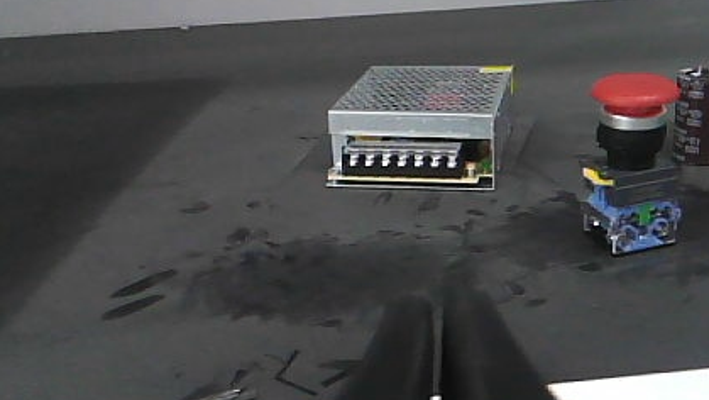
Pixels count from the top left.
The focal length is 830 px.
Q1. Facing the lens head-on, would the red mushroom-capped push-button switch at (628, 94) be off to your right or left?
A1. left

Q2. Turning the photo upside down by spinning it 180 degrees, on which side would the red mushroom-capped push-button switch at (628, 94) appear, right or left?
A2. left

